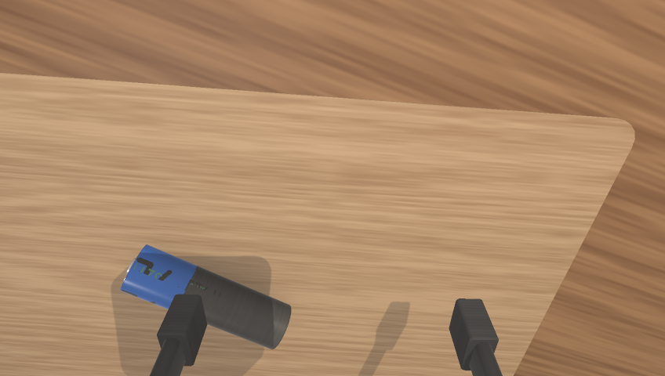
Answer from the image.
Moving forward 50 millimetres along where it's aimed, does the hand stay short of the spot at 645,299? Answer in JSON.
=> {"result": false}
Fingertips to the battery, what's the distance, in mm? No need to be exact. Answer in JSON.
=> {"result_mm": 59}
I need to know whether the spot at 416,110 is less than 38 millimetres from the hand's fingertips. Answer in JSON.
=> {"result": false}
Along the tool's pointing axis, how far past the tip is the spot at 512,298, in mm? No need to be exact. Answer in JSON.
=> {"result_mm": 39}
aim check on the spot at 512,298, tolerance 40 millimetres
Answer in JSON.
=> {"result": false}
Operator question: is the spot at 645,299 to the gripper's left in this view? Answer in JSON.
=> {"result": false}
